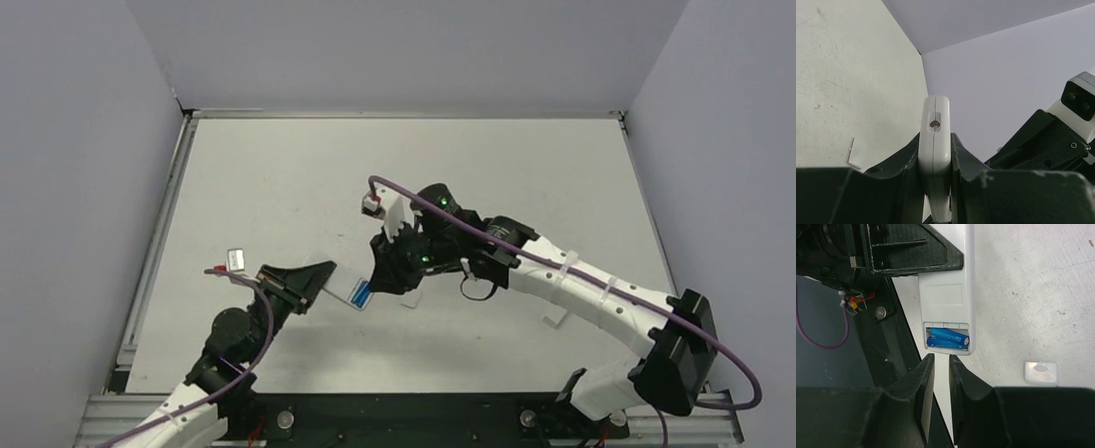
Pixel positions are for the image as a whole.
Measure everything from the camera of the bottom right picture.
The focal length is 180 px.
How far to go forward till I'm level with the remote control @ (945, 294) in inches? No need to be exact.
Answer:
Roughly 2 inches.
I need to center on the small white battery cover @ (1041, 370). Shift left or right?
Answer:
Right, no doubt.
